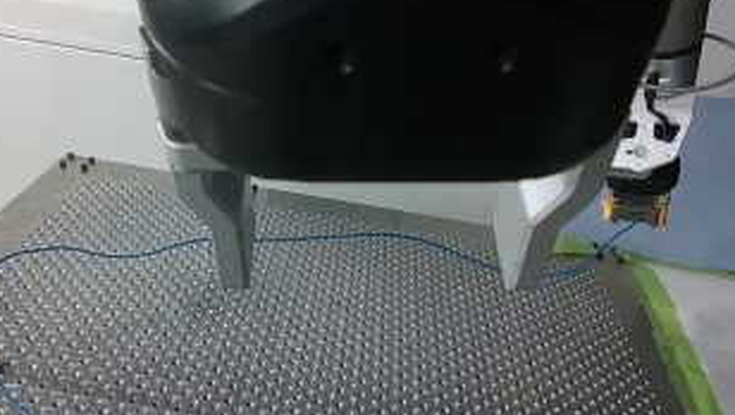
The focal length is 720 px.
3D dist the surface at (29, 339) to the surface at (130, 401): 13.0 centimeters
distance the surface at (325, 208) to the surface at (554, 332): 36.4 centimeters
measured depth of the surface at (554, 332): 84.3 centimeters
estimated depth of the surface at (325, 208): 103.5 centimeters
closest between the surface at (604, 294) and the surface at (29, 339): The surface at (29, 339)
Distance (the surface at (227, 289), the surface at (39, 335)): 20.3 centimeters
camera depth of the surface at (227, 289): 80.1 centimeters
